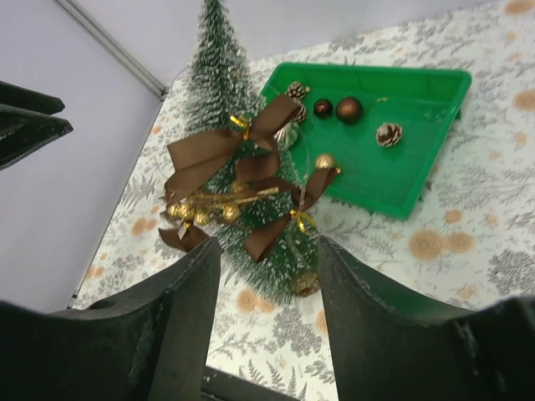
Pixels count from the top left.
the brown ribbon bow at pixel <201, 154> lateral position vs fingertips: left by 1.8 inches
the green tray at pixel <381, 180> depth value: 20.7 inches
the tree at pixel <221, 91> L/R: left
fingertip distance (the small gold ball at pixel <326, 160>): 16.7 inches
